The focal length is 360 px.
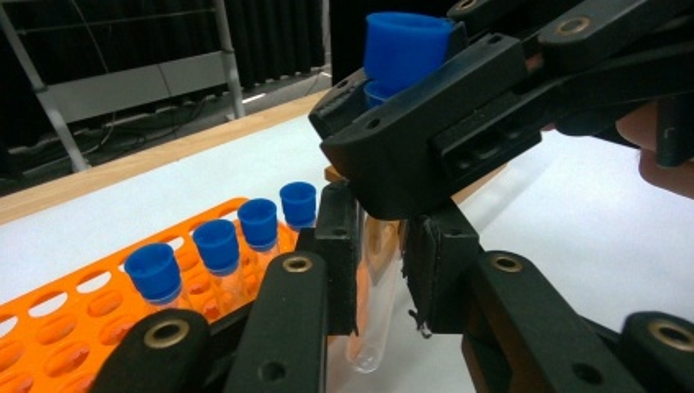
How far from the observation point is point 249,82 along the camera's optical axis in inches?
91.38

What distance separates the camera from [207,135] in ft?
1.68

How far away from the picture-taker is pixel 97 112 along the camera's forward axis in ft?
4.80

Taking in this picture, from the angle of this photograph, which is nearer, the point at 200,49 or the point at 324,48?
the point at 200,49

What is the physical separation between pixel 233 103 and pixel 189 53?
466 mm

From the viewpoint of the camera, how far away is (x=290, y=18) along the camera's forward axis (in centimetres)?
231.8

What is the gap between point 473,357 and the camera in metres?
0.07

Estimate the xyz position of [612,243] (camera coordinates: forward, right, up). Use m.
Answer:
(0.299, 0.226, -0.039)

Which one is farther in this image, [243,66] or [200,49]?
[243,66]

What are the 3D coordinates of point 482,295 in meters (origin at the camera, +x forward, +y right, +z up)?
(0.067, 0.025, -0.018)

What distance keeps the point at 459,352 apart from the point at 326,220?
0.598 feet

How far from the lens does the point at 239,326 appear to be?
0.234 ft

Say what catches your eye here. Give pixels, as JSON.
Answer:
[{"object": "clear test tube", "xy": [372, 287]}]

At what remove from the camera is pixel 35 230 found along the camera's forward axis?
1.037ft

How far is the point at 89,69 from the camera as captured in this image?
1.62 m

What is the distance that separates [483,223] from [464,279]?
0.27 meters

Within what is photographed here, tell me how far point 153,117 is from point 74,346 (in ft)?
7.00

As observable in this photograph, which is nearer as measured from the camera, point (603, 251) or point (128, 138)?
point (603, 251)
